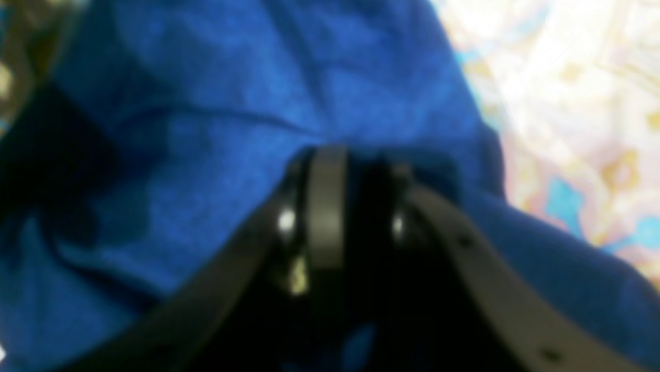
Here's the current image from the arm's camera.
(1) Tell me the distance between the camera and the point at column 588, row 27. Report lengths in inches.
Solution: It's about 5.4 inches away.
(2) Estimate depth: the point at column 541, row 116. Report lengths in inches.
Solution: The camera is 5.6 inches from the point at column 541, row 116.
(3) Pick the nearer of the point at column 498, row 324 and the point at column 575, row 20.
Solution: The point at column 498, row 324, by the look of it.
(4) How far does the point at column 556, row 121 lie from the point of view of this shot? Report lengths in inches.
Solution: That's 5.5 inches.
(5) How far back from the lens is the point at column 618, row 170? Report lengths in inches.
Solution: Maybe 5.4 inches.
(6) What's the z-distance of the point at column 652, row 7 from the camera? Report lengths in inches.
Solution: The camera is 5.3 inches from the point at column 652, row 7.
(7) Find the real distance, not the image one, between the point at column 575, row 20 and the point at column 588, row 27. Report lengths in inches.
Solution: approx 0.2 inches
